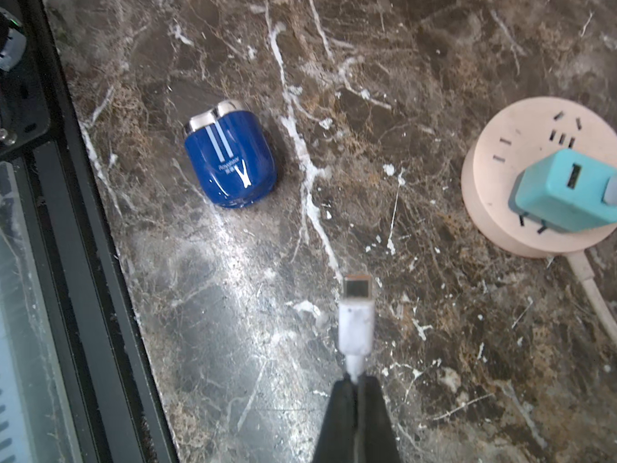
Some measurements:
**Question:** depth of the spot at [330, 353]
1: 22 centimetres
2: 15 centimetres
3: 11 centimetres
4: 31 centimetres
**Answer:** 1

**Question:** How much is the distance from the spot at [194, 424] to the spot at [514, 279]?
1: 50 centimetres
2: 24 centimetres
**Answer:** 2

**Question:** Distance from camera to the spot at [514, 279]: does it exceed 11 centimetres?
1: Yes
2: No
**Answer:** 1

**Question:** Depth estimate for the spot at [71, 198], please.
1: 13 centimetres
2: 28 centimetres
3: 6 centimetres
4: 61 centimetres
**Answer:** 2

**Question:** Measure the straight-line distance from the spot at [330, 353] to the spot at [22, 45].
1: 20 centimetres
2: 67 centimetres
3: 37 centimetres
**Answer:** 3

